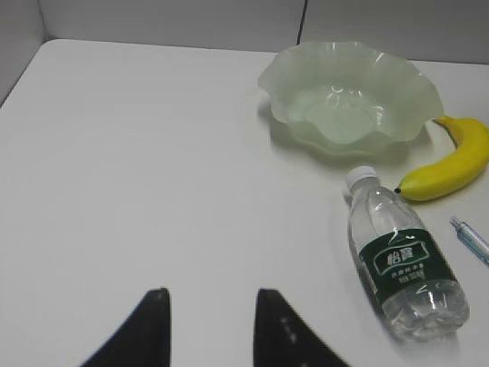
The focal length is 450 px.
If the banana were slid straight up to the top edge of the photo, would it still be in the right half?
yes
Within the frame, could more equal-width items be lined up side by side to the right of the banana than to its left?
no
